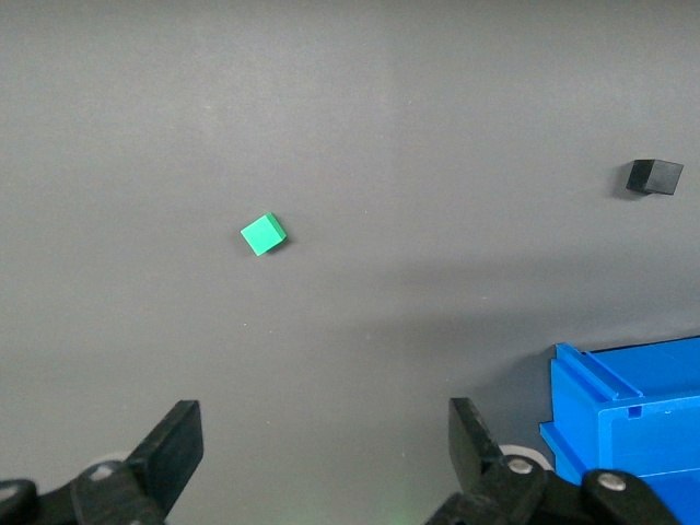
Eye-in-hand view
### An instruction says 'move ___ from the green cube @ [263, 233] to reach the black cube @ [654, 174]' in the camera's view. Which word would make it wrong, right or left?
Left.

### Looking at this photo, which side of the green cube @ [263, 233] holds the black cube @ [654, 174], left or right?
Right.

